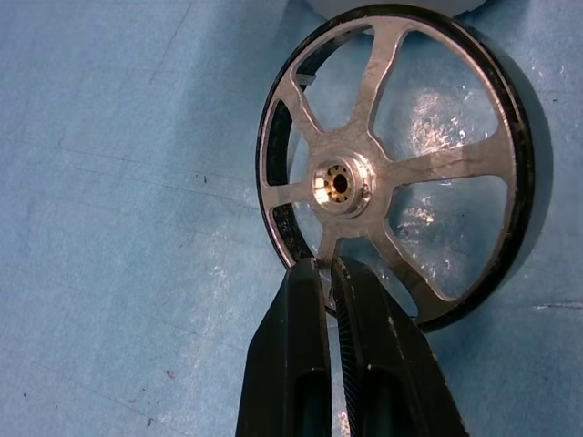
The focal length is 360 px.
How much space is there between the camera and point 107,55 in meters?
0.178

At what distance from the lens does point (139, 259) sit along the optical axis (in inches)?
5.97

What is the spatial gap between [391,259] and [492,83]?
4.8cm

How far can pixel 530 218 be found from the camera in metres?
0.074

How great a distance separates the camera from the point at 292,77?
0.105 metres

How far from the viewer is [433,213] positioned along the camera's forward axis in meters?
0.117

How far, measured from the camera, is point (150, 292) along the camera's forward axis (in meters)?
0.147

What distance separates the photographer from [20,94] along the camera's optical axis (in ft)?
0.639

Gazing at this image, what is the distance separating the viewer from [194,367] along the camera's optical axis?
0.136 metres

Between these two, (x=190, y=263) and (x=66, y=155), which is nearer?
(x=190, y=263)

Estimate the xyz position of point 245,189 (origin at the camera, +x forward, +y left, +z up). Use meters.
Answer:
(0.141, 0.018, 0.012)

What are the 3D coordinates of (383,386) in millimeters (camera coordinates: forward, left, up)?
(61, -16, -29)

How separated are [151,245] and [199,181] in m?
0.034

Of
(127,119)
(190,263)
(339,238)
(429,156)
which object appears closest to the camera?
(429,156)

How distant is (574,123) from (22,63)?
0.864ft

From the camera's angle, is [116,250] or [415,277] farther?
[116,250]

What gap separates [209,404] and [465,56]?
13.7cm

